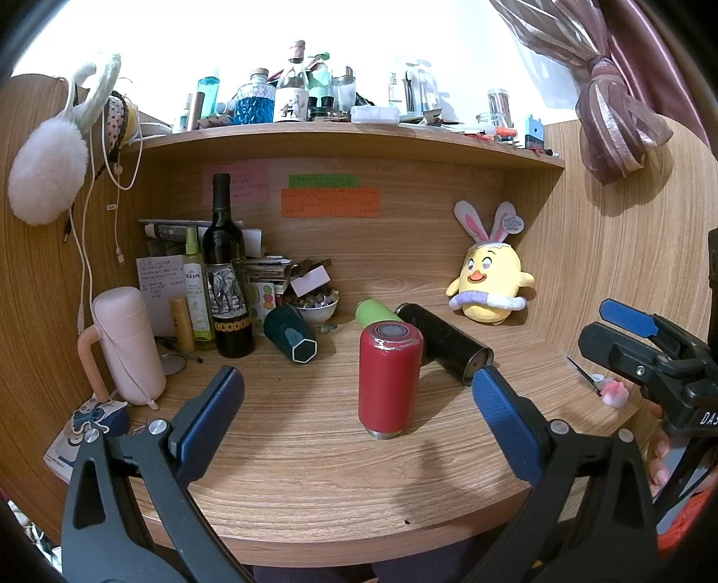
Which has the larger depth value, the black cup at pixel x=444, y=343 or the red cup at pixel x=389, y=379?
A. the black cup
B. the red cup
A
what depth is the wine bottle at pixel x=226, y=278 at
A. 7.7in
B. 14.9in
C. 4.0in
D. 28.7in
B
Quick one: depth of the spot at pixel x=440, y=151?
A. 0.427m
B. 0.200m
A
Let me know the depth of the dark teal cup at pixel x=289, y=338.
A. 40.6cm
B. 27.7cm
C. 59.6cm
A
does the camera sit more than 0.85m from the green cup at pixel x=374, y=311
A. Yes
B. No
B
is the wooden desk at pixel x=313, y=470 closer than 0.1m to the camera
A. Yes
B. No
B
